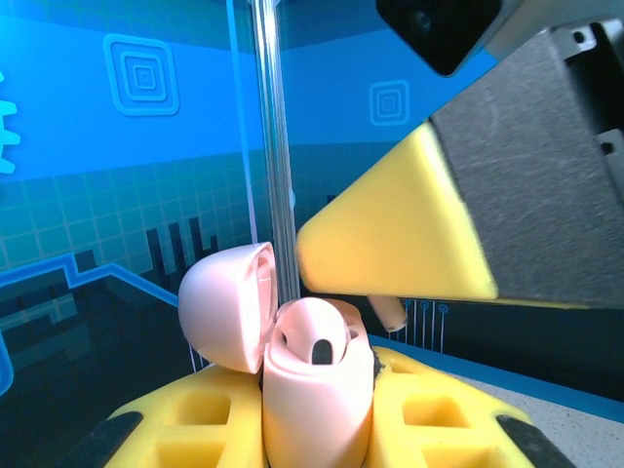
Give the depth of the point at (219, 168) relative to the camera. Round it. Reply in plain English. Looks like 73 cm.
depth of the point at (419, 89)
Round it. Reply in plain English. Looks like 64 cm.
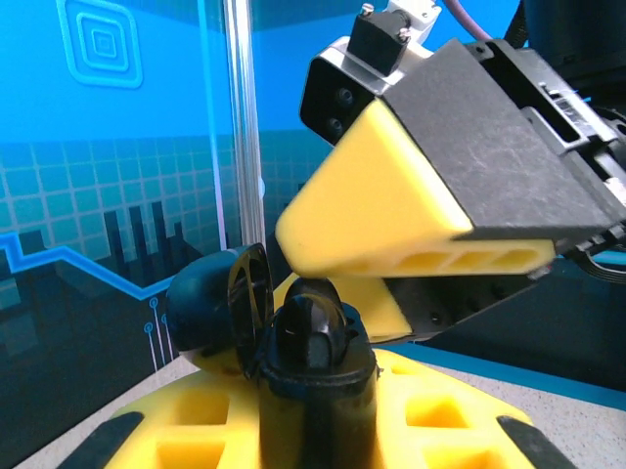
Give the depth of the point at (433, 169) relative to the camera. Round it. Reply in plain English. Looks like 7 cm.
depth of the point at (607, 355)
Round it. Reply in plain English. Looks like 59 cm.
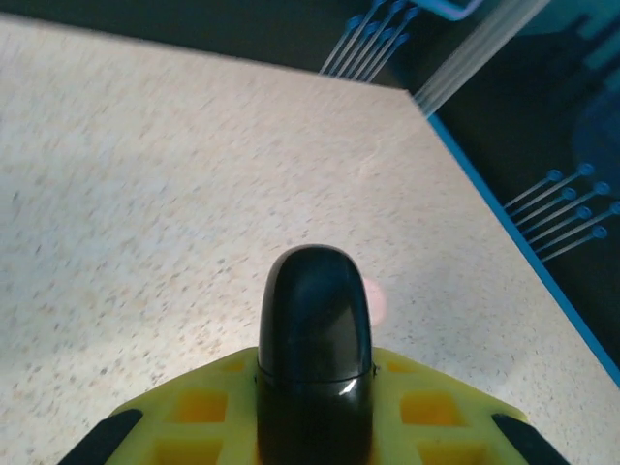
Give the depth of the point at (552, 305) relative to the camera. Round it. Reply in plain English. Looks like 56 cm.
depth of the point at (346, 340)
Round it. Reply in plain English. Looks like 7 cm.
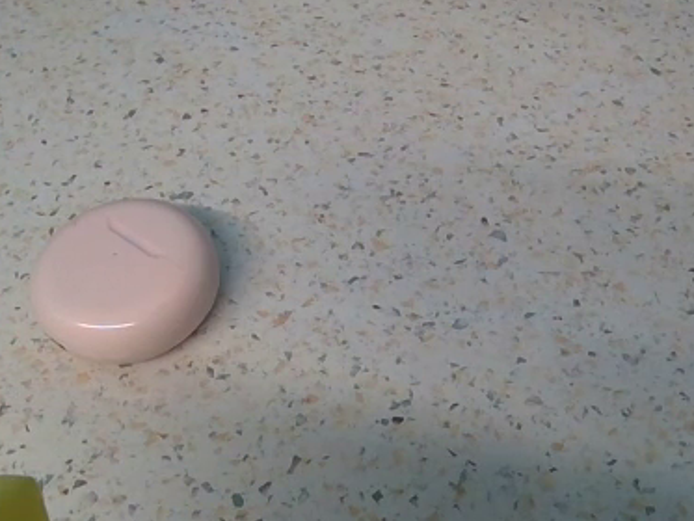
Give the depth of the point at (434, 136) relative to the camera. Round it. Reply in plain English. Looks like 25 cm.
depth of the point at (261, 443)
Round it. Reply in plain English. Looks like 18 cm.
